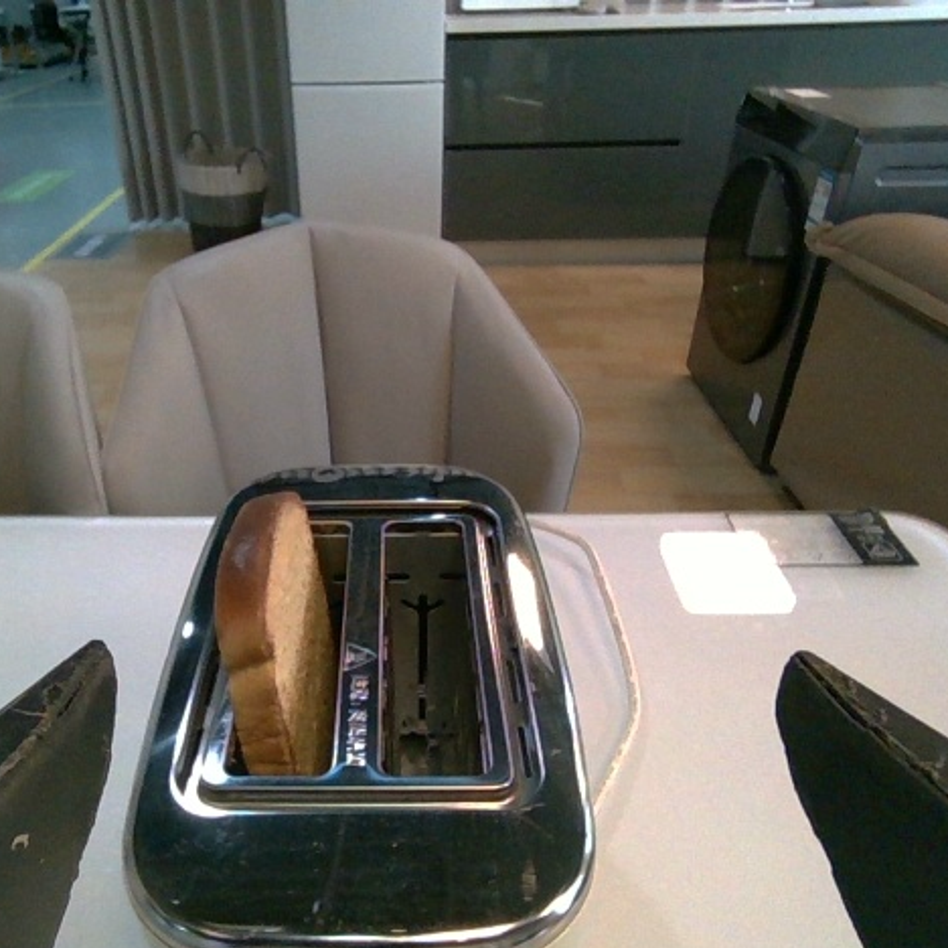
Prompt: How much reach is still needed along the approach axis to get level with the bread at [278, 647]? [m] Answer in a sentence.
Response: Along the gripper's pointing direction, the bread at [278, 647] lies ahead of the fingertips by 0.142 metres.

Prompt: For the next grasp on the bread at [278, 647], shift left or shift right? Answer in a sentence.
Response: Measured against the claw, the bread at [278, 647] lies left.

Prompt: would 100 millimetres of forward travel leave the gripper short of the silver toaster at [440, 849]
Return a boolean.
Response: false

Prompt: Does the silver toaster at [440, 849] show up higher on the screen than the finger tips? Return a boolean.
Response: False.

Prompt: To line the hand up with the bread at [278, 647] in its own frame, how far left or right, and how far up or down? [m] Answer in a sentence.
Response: In the end effector's frame, pointing the fingers straight at the bread at [278, 647] calls for a shift of 0.044 metres left and 0.118 metres down.

